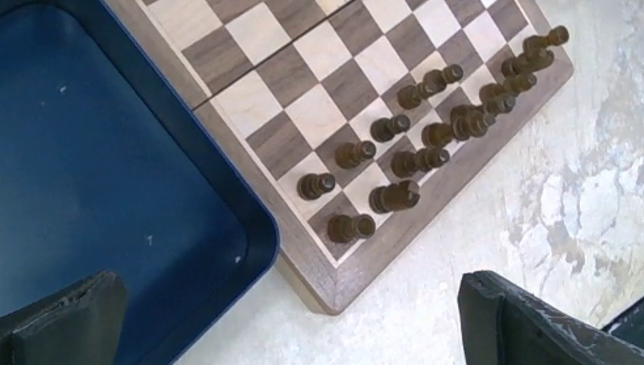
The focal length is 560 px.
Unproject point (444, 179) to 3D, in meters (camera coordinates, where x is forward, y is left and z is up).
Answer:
(0.374, -0.081, 0.002)

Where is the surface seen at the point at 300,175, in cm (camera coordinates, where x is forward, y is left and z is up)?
(32.8, 1.2, 0.4)

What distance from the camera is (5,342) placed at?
3.68 inches

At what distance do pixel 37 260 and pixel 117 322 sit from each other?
0.551 ft

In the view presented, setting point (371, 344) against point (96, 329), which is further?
point (371, 344)

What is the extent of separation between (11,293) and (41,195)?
5.0 centimetres

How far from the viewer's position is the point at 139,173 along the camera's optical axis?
311 mm

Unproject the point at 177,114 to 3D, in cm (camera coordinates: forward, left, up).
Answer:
(29.2, 7.5, 3.5)

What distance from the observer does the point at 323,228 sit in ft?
1.084

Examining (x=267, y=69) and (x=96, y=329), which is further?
(x=267, y=69)

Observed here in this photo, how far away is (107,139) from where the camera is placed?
0.306 metres

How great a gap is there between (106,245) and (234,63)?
0.122 meters

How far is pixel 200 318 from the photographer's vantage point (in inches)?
11.24

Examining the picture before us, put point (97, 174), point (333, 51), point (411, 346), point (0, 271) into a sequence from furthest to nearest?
1. point (411, 346)
2. point (333, 51)
3. point (97, 174)
4. point (0, 271)

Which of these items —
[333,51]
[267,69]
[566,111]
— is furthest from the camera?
[566,111]

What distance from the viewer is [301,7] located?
344 millimetres

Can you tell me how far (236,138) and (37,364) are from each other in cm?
22.0

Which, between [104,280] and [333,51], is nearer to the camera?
[104,280]

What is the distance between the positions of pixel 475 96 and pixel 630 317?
243mm

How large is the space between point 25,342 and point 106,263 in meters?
0.209

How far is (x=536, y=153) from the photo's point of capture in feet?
1.476

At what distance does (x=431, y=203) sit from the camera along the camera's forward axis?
36.7cm

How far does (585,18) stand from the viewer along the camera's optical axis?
1.641 feet
